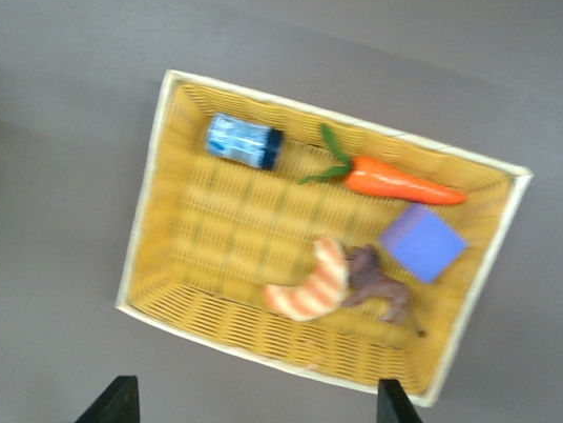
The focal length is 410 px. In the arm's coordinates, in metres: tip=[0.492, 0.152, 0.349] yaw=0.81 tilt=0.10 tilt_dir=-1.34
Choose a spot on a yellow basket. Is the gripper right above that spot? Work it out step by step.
Yellow basket: pixel (225, 227)
Going straight down, the gripper lands at: (292, 231)
Offset right in the image ≈ -0.084 m
Offset up in the image ≈ 0.006 m
Image right, in the arm's axes = (cos(yaw), sin(yaw)) = (cos(0.81), sin(0.81)) = (0.689, 0.724)
Image up, in the arm's axes = (-sin(yaw), cos(yaw)) = (-0.724, 0.689)
Move = offset right · image right + offset up · image up = -0.084 · (0.689, 0.724) + 0.006 · (-0.724, 0.689) = (-0.062, -0.057) m
Target = tip + move = (0.492, 0.152) + (-0.062, -0.057) = (0.430, 0.095) m
Length of the move = √((-0.062)² + (-0.057)²) = 0.084 m
Lined up (within 0.02 m)? 0.084 ≥ 0.02, so no
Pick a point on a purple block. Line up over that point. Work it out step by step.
Purple block: pixel (418, 238)
Going straight down, the gripper lands at: (292, 231)
Offset right in the image ≈ 0.139 m
Offset up in the image ≈ 0.004 m
Image right, in the arm's axes = (cos(yaw), sin(yaw)) = (cos(0.81), sin(0.81)) = (0.689, 0.724)
Image up, in the arm's axes = (-sin(yaw), cos(yaw)) = (-0.724, 0.689)
Move = offset right · image right + offset up · image up = 0.139 · (0.689, 0.724) + 0.004 · (-0.724, 0.689) = (0.093, 0.103) m
Target = tip + move = (0.492, 0.152) + (0.093, 0.103) = (0.585, 0.255) m
Length of the move = √(0.093² + 0.103²) = 0.139 m
Lined up before the move (within 0.02 m)? 0.139 ≥ 0.02, so no
